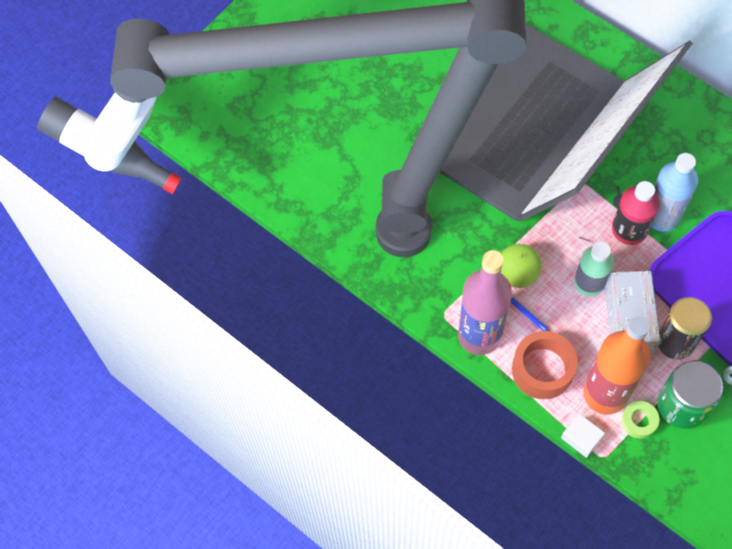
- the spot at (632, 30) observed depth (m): 2.33
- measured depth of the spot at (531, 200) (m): 2.14
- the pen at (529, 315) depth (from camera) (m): 2.06
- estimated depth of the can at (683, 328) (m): 1.92
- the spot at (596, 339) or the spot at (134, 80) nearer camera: spot at (134, 80)
